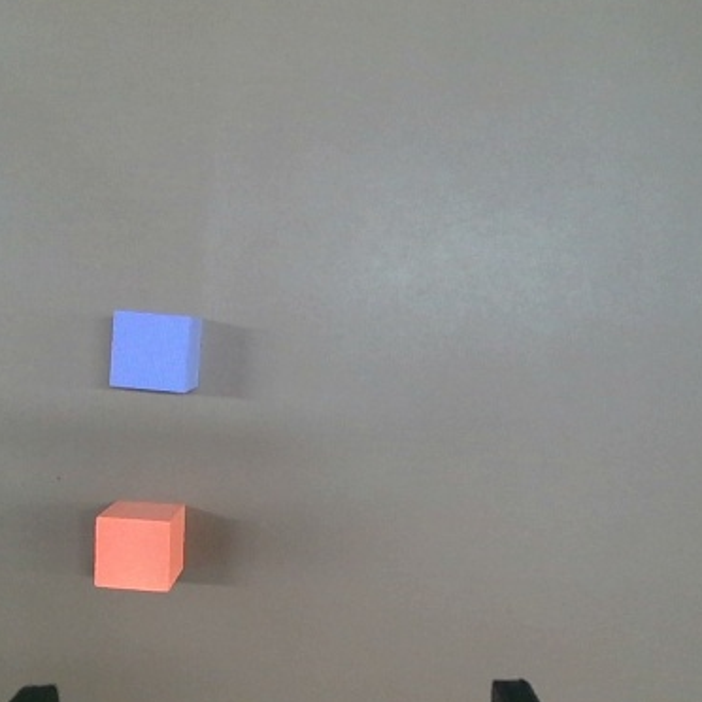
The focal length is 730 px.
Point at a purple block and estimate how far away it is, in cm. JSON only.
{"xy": [157, 350], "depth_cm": 57.0}
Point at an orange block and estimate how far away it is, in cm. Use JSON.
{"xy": [136, 546], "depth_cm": 59.9}
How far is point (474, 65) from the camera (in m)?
0.59
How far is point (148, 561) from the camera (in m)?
0.60
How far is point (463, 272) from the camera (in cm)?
61.9
